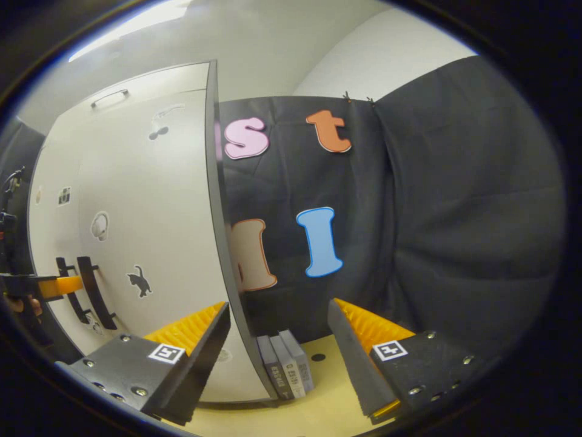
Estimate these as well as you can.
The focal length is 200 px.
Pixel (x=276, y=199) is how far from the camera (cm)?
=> Maybe 72.4 centimetres.
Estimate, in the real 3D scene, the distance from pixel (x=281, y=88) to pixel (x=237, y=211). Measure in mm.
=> Roughly 2066 millimetres.
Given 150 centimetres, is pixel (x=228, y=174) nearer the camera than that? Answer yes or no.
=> Yes
